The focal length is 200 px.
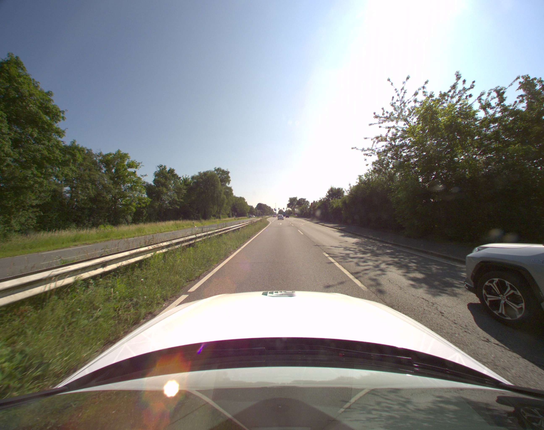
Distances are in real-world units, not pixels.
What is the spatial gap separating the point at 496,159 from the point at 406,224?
15.7 feet

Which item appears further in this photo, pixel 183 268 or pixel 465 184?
pixel 465 184

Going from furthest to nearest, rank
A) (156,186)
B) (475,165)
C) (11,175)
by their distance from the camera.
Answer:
(156,186) > (11,175) > (475,165)

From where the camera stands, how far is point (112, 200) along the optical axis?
32070 mm

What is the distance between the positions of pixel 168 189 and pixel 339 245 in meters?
44.4

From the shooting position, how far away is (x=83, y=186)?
80.4ft

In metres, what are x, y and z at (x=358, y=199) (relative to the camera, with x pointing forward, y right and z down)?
(20.14, 8.17, -1.41)

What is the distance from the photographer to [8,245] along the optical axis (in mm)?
13574

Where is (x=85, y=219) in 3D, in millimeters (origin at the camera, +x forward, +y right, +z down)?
(27540, -25688, 740)

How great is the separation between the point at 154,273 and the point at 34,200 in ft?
55.9

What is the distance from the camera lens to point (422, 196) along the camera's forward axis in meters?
10.7

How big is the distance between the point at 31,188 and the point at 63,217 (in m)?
14.2

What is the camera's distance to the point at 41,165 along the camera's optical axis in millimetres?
13965

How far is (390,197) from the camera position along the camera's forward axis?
16.1 metres

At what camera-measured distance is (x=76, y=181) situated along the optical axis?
24.8m

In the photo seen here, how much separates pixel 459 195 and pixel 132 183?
40839 mm

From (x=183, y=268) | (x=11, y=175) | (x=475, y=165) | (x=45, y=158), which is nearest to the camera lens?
(x=183, y=268)

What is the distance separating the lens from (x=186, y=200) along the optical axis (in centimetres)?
5040

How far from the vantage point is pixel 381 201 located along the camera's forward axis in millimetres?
17033

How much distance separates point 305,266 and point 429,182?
364 inches

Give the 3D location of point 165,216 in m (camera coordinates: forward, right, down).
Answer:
(47.32, -25.66, 0.52)

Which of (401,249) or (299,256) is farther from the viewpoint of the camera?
(401,249)

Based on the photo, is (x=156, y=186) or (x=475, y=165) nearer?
(x=475, y=165)
